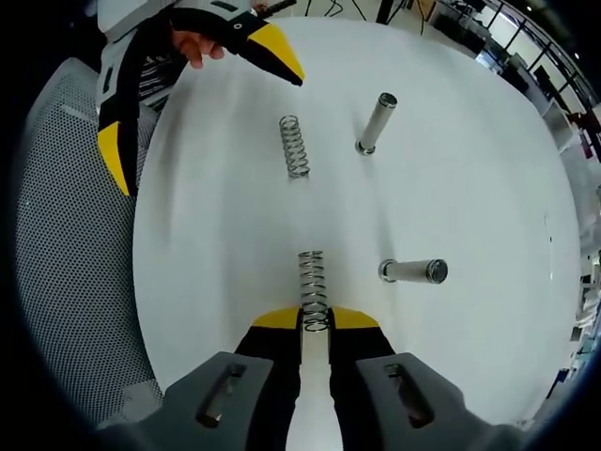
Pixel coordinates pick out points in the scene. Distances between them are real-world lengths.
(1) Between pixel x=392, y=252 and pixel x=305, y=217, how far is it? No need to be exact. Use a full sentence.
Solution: The segment joining pixel x=305, y=217 and pixel x=392, y=252 has a length of 7 centimetres.
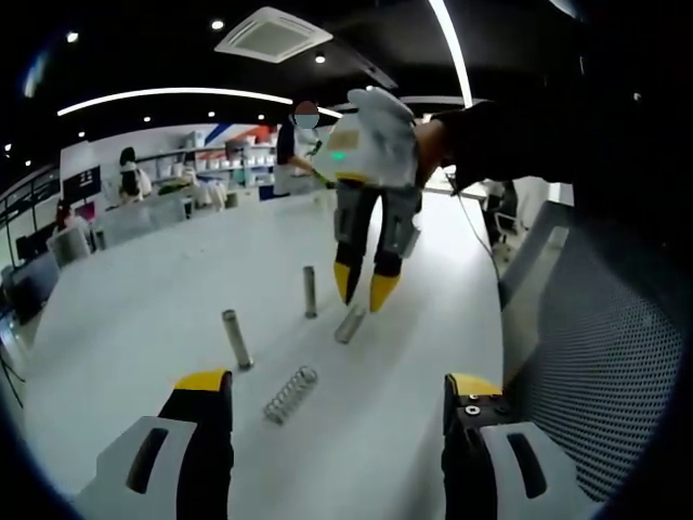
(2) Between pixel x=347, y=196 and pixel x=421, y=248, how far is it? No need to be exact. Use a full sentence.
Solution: The segment joining pixel x=421, y=248 and pixel x=347, y=196 has a length of 32 centimetres.
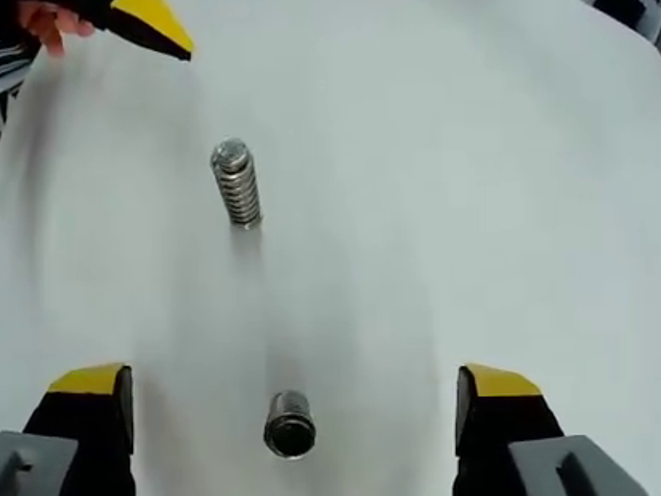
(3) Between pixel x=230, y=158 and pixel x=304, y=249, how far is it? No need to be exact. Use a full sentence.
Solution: The segment joining pixel x=304, y=249 and pixel x=230, y=158 has a length of 7 centimetres.
